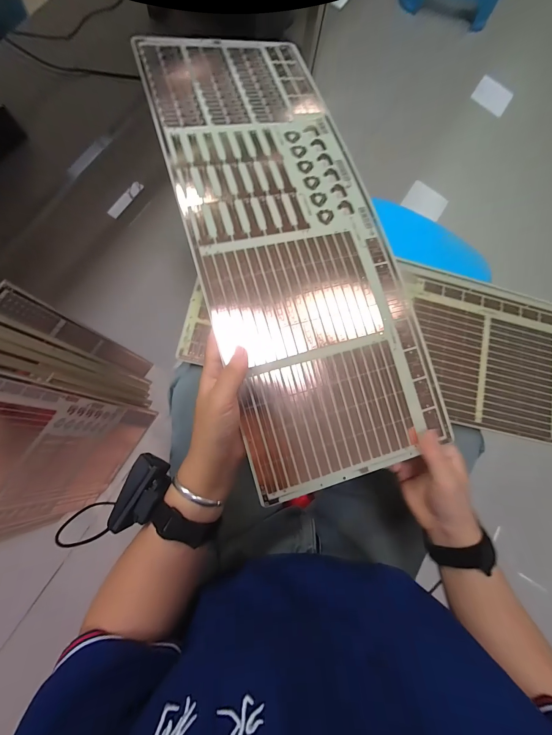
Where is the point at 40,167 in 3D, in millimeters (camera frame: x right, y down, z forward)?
(-738, -627, 923)

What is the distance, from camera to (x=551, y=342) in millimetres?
463

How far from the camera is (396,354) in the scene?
313 mm

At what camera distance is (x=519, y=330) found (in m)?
0.455

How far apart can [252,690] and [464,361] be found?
1.457 feet

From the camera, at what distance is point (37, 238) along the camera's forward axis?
2.677 ft

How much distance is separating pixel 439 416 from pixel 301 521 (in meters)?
0.240

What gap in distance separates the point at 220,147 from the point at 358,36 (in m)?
1.384

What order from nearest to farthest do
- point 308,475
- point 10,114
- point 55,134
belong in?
point 308,475 → point 10,114 → point 55,134

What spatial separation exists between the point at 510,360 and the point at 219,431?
1.484 ft

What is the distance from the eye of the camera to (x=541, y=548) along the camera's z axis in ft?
4.038

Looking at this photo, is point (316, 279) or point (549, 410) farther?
point (549, 410)

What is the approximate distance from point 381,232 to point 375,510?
0.410m

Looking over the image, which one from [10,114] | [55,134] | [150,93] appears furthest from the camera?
[55,134]

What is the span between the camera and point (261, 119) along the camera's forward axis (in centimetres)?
35.1

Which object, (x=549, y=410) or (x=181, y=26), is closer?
(x=549, y=410)

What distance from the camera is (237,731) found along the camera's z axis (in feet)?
0.517

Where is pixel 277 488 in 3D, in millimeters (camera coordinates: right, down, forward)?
(1, 117, 285)

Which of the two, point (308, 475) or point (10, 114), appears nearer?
point (308, 475)

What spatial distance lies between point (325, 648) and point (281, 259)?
1.087 feet

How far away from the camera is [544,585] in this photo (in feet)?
4.053

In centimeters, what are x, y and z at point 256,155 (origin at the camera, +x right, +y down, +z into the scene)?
(-2.2, -24.0, 33.3)

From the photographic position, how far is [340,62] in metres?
1.201
